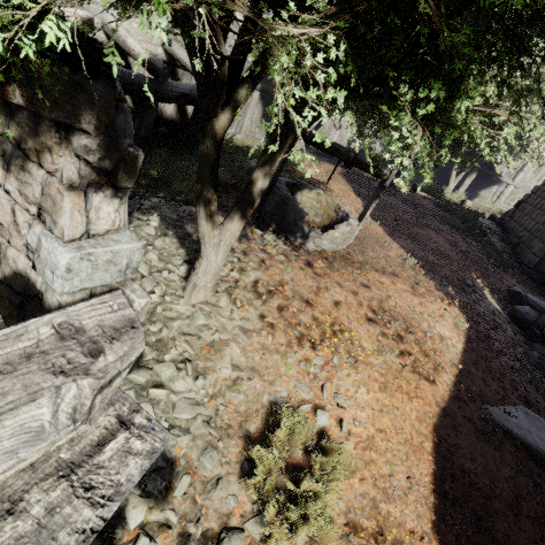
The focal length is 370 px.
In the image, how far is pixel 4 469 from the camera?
119cm

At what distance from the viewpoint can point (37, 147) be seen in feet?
8.62

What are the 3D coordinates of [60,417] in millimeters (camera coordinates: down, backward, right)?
(511, -1337, -755)

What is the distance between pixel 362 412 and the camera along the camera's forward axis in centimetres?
447

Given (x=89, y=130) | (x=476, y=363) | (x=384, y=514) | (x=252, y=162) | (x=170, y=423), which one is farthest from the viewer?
(x=252, y=162)

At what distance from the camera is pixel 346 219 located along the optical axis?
7.80m

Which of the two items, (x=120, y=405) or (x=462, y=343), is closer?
(x=120, y=405)

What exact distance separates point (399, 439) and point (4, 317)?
432 centimetres

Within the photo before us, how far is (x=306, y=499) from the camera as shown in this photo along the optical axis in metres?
3.42

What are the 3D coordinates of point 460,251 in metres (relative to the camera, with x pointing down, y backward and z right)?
(-0.66, -10.84, 5.49)

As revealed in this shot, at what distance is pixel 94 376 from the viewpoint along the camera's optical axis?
4.84ft

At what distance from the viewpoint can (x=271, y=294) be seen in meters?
5.12

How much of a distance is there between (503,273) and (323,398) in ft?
31.0

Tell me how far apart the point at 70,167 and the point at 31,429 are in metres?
2.00

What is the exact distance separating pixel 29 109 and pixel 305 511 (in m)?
3.73

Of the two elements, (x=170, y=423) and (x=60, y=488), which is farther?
(x=170, y=423)

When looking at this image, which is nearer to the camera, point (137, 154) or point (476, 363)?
point (137, 154)

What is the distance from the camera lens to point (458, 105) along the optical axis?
8.48 ft

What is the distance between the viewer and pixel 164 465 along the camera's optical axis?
3.24m

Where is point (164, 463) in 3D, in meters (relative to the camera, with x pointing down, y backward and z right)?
(1.61, -3.24, -0.92)

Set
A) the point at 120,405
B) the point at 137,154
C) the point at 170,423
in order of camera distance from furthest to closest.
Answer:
the point at 170,423 → the point at 137,154 → the point at 120,405

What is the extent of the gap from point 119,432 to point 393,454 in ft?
11.3

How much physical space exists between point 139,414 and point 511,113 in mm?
3237
